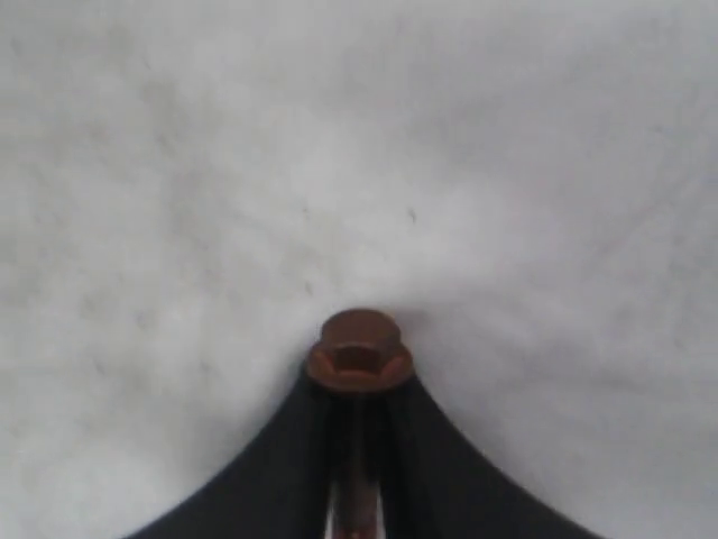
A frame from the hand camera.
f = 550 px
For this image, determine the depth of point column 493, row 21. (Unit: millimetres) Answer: Its depth is about 101 mm.
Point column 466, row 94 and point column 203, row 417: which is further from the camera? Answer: point column 203, row 417
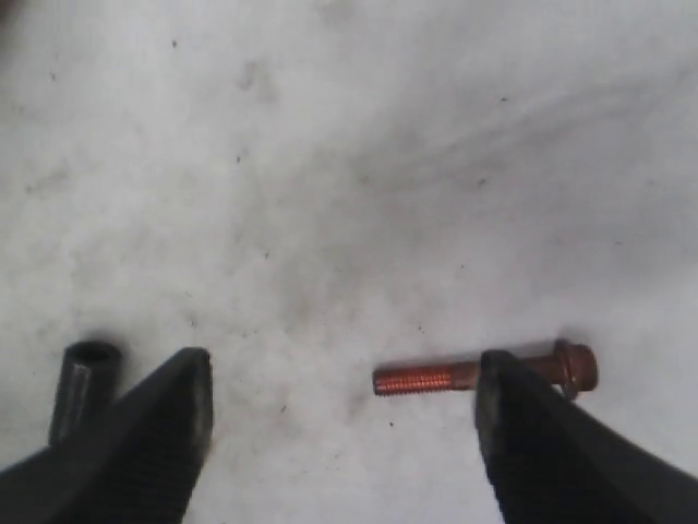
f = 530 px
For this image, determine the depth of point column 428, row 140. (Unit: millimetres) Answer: Its depth is about 187 mm.
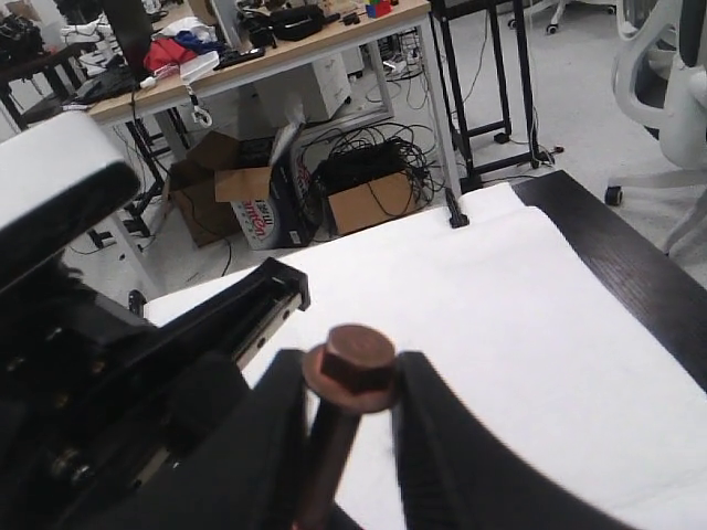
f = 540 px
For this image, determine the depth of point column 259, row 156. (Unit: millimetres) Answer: Its depth is about 2081 mm.
